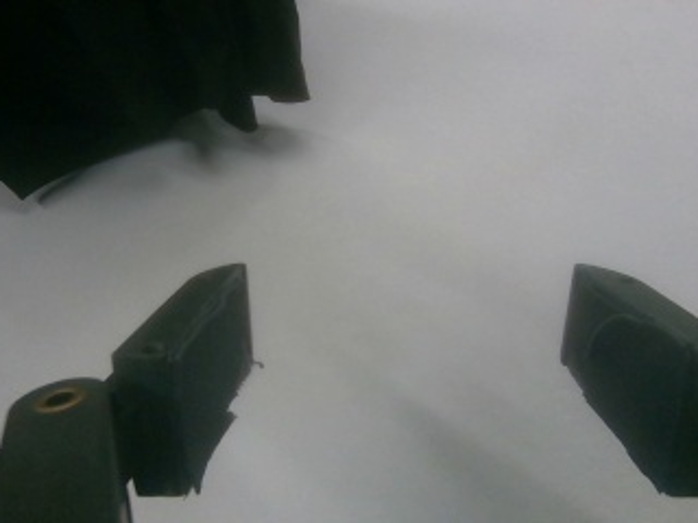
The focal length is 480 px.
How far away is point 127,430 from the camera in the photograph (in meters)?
0.07

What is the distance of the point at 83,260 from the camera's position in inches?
8.61

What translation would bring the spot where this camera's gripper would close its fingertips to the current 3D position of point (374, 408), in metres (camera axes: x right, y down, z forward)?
(-0.005, 0.042, 0.043)

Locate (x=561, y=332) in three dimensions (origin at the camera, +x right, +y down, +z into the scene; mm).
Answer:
(74, 25, 162)

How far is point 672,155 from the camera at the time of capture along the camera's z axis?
20.8 centimetres

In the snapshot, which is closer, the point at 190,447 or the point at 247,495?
the point at 190,447

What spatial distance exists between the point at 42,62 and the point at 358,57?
17.5 centimetres

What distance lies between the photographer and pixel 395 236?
0.661ft

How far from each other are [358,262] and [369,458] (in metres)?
0.08

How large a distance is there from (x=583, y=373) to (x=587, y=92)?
0.21m

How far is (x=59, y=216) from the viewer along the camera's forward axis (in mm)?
241

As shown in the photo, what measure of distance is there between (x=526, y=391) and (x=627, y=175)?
0.12 meters

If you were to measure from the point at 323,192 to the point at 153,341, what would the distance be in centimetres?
16.2

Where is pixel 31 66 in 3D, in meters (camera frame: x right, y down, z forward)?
(-0.134, -0.083, 0.204)

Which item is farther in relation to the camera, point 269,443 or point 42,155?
point 42,155

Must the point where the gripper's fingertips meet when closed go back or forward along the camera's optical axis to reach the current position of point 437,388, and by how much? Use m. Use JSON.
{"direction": "forward", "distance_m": 0.044}

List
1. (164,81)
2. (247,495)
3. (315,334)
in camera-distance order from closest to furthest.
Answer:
(247,495) < (315,334) < (164,81)

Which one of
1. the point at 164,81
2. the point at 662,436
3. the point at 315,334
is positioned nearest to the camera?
the point at 662,436

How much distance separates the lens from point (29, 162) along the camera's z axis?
22.7 cm

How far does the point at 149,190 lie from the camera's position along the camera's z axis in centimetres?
24.5

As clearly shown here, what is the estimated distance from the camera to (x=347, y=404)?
0.16 m

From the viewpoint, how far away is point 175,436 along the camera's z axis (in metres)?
0.07

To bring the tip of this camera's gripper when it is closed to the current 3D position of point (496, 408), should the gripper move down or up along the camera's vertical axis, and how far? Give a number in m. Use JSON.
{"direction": "down", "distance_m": 0.040}

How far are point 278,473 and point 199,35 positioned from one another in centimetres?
17.0

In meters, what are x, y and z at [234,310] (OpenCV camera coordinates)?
(-0.022, 0.009, 0.092)

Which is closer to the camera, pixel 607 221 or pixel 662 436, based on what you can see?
pixel 662 436

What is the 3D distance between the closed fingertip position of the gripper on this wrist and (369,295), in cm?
7.2
